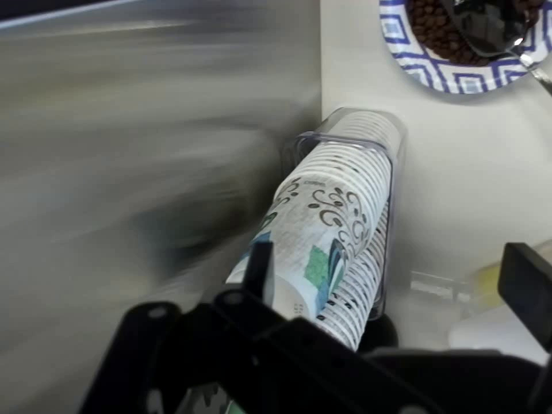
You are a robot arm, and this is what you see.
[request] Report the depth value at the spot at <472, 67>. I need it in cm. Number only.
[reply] 37.9
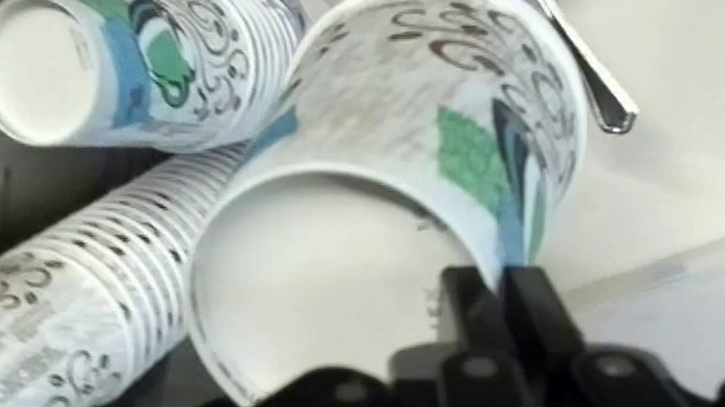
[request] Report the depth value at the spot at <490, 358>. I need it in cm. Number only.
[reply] 12.9
